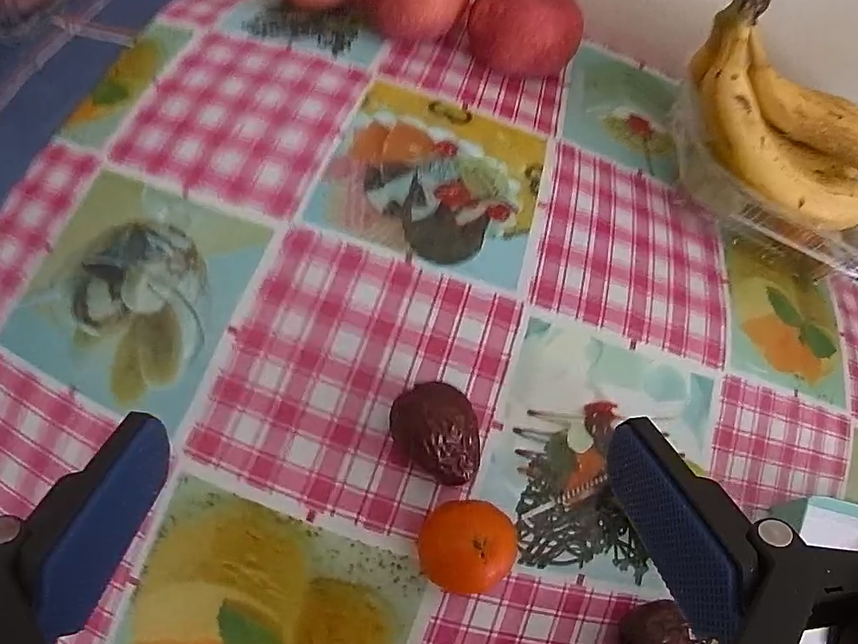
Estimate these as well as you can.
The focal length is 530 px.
- Which side is the dark brown wrinkled fruit located at x=434, y=428 on compared to the dark wrinkled avocado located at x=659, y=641 in the image, right or left?
= left
- Is the dark brown wrinkled fruit located at x=434, y=428 thinner than 1cm across? Reply YES or NO.
= NO
